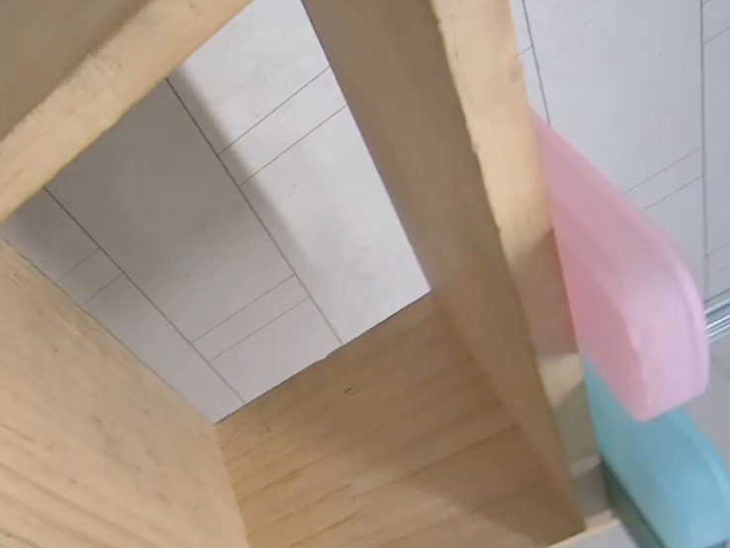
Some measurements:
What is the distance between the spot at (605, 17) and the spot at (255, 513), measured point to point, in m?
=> 0.46
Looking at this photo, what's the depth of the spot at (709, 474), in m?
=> 0.27
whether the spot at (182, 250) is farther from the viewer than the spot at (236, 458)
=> Yep
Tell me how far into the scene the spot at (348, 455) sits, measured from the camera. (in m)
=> 0.49
